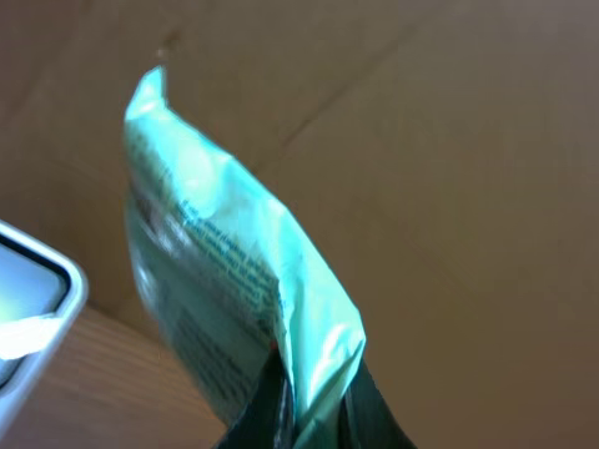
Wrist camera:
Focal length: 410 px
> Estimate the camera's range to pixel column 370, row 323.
It's roughly 40.5cm from the lens.
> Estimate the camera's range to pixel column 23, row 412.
It's roughly 27.8cm from the lens.
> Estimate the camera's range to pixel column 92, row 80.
It's roughly 27.2cm from the lens.
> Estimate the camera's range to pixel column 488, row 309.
It's roughly 39.7cm from the lens.
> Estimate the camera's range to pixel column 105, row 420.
It's roughly 31.1cm from the lens.
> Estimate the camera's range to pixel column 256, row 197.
It's roughly 9.9cm from the lens.
